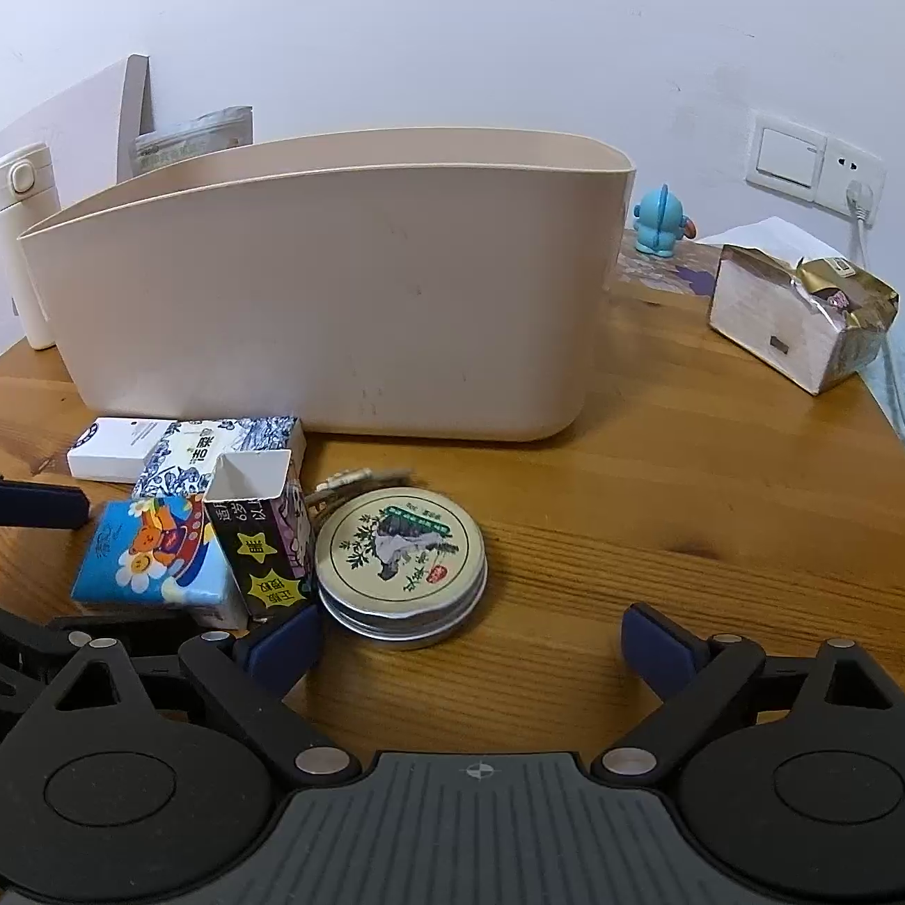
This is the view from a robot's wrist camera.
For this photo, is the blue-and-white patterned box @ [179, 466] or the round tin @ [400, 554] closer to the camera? the round tin
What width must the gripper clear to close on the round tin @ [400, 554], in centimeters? 5.0 cm
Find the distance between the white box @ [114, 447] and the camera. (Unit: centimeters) 19.8 cm
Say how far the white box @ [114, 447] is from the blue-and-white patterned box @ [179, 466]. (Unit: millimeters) 57 mm
